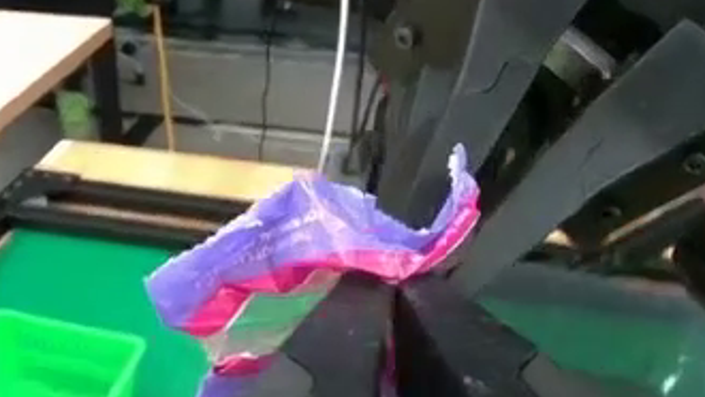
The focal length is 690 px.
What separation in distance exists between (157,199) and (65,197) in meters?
0.090

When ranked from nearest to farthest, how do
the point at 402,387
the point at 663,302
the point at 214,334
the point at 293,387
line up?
the point at 293,387 < the point at 402,387 < the point at 214,334 < the point at 663,302

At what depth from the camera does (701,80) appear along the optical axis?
0.135 meters

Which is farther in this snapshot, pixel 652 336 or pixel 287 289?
pixel 652 336

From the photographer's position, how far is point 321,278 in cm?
10.6

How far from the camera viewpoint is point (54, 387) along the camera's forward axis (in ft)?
1.510

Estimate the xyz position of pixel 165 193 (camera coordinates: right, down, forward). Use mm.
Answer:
(-184, -5, 666)

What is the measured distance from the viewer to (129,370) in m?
0.421

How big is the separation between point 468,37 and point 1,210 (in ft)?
1.957

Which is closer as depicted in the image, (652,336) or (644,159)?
(644,159)

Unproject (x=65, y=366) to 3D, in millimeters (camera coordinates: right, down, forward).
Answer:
(-194, 113, 454)

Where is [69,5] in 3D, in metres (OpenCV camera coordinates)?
(-0.776, -0.529, 1.820)

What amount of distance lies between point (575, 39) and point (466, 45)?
0.038 metres

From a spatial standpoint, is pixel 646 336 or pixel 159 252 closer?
pixel 646 336

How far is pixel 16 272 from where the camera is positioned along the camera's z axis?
56.8 cm

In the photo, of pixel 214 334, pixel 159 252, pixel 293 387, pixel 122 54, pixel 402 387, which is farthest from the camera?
pixel 122 54

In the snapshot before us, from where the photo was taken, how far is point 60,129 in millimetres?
2428

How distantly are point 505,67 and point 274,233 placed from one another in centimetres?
5.6

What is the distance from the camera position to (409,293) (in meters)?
0.094

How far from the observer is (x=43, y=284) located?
1.831ft

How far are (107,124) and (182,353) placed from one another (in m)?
2.012

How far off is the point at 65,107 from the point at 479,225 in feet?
8.405

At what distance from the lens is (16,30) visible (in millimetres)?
999
